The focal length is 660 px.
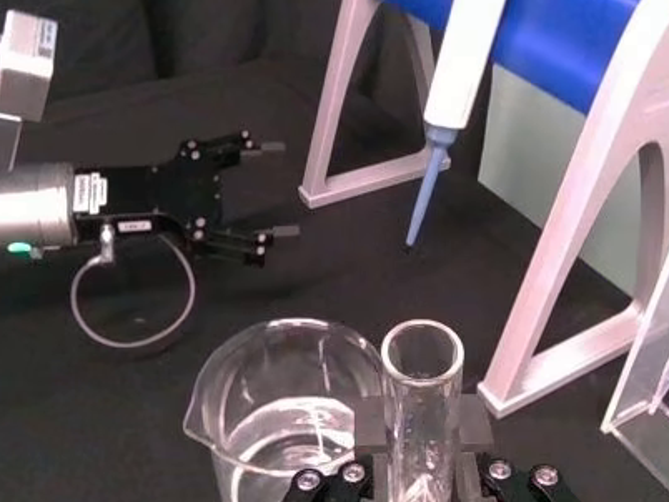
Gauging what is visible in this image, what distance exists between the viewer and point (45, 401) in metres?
0.463

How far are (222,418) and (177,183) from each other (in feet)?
0.590

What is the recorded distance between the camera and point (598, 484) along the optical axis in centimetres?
40.9

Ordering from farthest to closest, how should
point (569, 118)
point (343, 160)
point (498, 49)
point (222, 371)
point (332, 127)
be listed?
point (569, 118)
point (343, 160)
point (332, 127)
point (498, 49)
point (222, 371)

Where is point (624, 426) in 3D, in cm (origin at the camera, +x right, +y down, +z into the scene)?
(19.4, 11.7, 43.3)

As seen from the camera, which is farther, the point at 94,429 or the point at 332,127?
the point at 332,127

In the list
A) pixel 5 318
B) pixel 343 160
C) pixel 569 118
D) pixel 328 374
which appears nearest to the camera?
pixel 328 374

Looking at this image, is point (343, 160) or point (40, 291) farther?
point (343, 160)

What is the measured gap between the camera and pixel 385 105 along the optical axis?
997 mm

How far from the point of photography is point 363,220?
0.620 meters

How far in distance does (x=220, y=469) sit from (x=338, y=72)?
0.363 metres

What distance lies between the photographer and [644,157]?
377 mm

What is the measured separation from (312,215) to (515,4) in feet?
0.972

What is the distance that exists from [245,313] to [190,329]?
4.4 centimetres

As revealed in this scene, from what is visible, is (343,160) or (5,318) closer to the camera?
(5,318)

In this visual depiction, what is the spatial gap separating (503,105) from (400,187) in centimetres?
43.9

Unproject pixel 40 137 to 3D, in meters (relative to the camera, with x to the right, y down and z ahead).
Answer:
(-0.332, -0.130, 0.751)

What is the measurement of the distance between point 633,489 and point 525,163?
69.2 centimetres

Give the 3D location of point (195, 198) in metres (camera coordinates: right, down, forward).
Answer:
(-0.095, -0.036, 0.455)

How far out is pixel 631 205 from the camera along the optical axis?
0.862 metres

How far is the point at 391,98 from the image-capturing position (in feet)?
3.287

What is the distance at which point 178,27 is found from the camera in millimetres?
835

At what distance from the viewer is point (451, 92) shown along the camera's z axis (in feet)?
1.345
